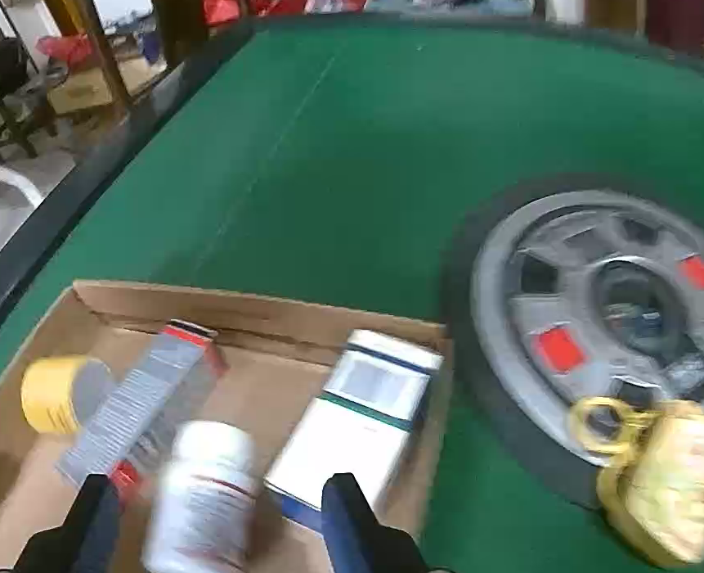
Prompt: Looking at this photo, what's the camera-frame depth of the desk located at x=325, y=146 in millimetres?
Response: 374

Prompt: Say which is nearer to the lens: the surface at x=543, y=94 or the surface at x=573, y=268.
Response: surface at x=573, y=268

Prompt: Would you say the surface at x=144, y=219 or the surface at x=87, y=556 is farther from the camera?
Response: surface at x=144, y=219

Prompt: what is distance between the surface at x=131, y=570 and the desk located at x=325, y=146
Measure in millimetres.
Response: 310

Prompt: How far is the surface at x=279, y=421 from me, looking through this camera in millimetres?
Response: 218

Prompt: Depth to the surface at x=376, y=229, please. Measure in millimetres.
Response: 305

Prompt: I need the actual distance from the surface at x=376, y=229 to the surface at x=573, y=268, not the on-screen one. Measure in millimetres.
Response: 119

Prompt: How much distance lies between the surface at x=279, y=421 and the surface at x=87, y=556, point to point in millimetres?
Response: 141

